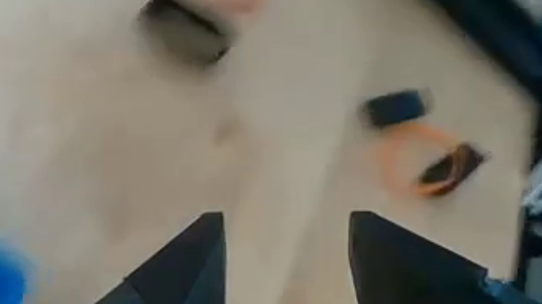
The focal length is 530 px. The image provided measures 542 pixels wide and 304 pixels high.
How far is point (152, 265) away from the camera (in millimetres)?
77

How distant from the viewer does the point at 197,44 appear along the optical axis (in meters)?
0.312

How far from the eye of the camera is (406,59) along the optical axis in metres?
0.426

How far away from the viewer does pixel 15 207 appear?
0.235 metres

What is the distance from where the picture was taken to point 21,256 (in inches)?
9.09

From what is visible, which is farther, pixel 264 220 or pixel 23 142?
pixel 264 220

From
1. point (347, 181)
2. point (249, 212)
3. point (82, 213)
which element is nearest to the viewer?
point (82, 213)

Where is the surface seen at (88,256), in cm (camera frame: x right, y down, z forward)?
(-8.8, 5.0, 24.8)

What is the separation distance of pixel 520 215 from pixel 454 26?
17.2 centimetres

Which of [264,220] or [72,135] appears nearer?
[72,135]

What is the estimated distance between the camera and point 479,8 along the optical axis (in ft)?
1.557

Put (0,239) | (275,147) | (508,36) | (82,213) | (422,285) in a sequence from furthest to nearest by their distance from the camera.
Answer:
(508,36), (275,147), (82,213), (0,239), (422,285)

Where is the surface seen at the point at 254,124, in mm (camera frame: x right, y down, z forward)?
(-11, -17, 325)

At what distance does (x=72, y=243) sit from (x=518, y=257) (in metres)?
0.352

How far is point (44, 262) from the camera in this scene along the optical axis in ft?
0.773

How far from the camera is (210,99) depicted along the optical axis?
1.021 feet

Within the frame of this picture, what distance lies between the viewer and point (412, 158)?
1.303 feet

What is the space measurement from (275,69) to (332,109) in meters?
0.050

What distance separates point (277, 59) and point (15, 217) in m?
0.191

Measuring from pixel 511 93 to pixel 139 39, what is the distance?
35.8 cm

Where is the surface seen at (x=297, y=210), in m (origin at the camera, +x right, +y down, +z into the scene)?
(0.015, 0.036, 0.325)

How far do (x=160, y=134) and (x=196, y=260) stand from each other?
21.5 cm

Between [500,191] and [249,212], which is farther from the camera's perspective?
[500,191]
